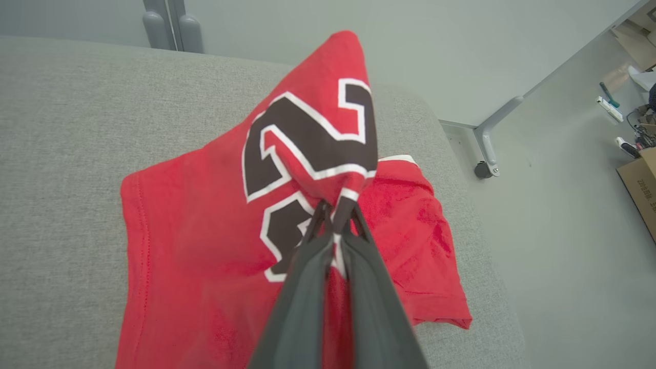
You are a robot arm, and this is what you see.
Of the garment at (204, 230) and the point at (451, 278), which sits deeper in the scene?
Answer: The point at (451, 278).
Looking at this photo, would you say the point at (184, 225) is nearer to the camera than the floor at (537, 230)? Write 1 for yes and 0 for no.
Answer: 1
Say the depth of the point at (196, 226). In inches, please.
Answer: 6 inches.
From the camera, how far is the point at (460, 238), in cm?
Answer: 31 centimeters.
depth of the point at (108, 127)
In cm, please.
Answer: 23 centimeters.
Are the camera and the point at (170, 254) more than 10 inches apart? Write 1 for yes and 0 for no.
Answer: 0
